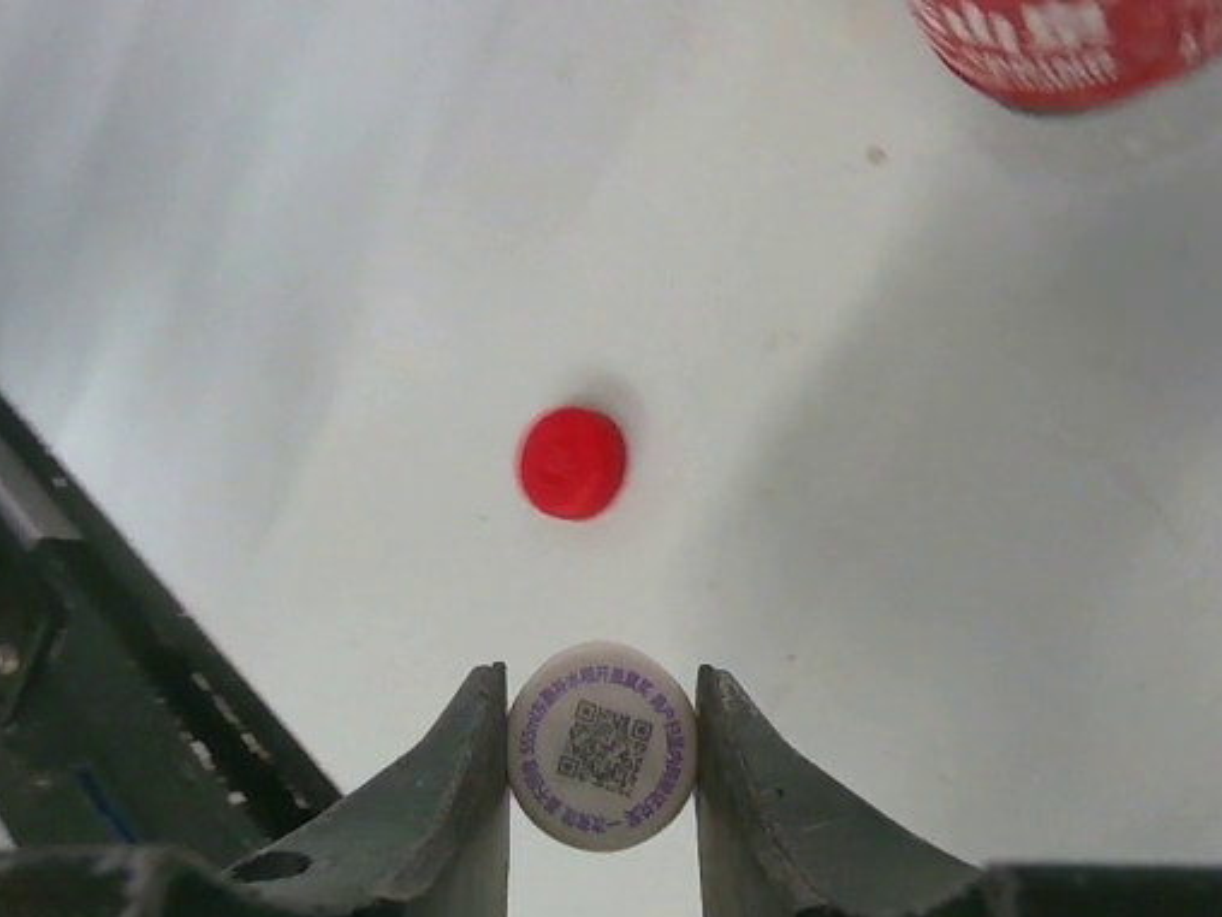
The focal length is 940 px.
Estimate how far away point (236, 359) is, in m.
0.355
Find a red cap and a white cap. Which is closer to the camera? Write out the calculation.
Red cap: pixel (576, 446), depth ≈ 26.0 cm
White cap: pixel (602, 728), depth ≈ 12.0 cm
Depths: 12.0 < 26.0
Closer to the camera: white cap
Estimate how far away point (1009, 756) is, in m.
0.207
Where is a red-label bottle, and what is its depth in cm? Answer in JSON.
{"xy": [1035, 54], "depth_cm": 14.8}
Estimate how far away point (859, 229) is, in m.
0.230
